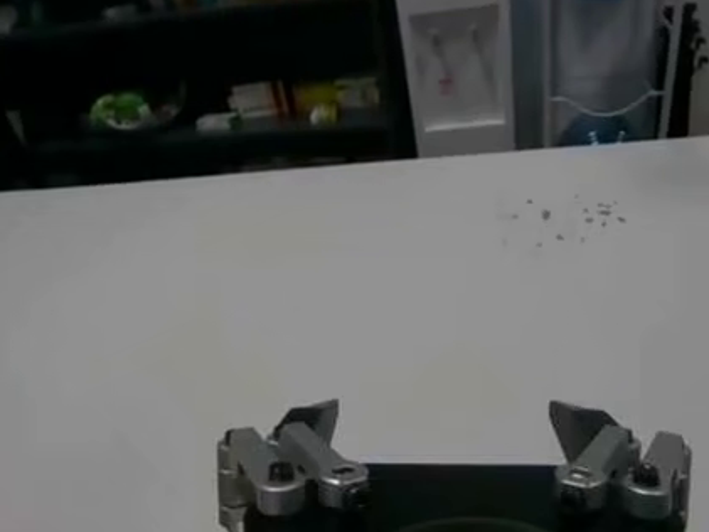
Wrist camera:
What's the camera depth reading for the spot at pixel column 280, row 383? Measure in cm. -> Estimated at 41.0 centimetres.
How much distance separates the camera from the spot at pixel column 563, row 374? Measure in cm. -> The spot at pixel column 563, row 374 sits about 35.6 centimetres away.
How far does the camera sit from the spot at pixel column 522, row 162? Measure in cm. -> Estimated at 61.9 centimetres.
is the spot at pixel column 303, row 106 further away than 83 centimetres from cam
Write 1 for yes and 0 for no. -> 1
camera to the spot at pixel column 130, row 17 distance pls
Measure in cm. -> The camera is 188.4 centimetres from the spot at pixel column 130, row 17.
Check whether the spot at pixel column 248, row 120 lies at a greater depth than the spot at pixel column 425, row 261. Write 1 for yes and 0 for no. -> 1
